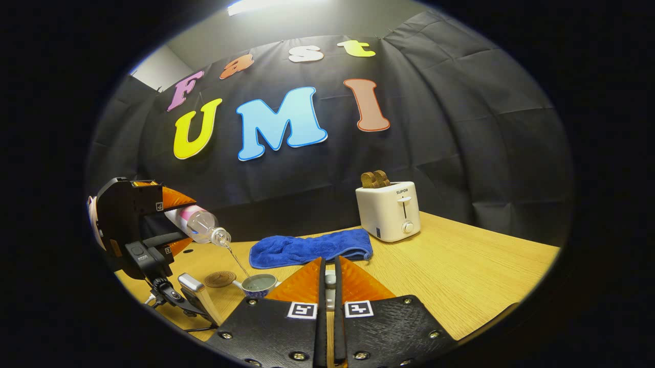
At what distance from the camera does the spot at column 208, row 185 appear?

58.0 cm

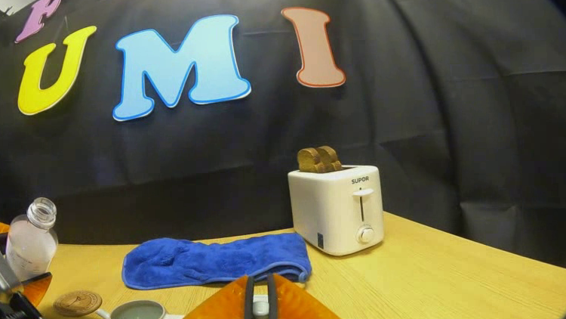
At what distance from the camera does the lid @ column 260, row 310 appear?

9.2 cm

